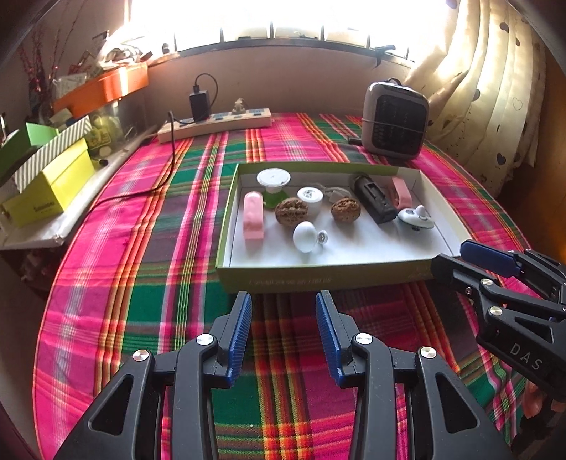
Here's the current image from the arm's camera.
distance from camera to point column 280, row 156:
32.7 cm
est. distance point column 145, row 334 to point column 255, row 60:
64.3 cm
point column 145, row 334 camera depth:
13.6 cm
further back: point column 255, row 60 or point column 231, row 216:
Point column 255, row 60
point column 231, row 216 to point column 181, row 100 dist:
54.4 cm
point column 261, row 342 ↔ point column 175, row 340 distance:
6.6 cm
